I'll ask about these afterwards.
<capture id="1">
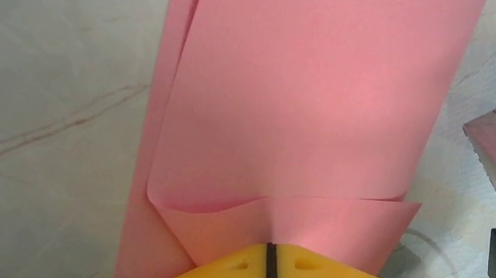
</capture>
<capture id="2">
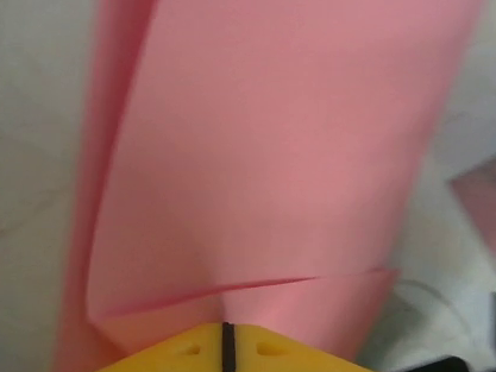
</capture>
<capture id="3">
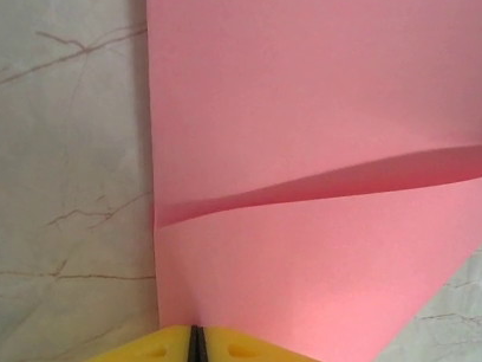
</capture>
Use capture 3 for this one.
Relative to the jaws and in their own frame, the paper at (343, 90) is 2.8 centimeters to the right, 4.7 centimeters up and 2.0 centimeters forward.
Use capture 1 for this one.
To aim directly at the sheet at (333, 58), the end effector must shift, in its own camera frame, up.
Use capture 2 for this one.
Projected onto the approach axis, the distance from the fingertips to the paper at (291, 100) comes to 1.9 centimeters.
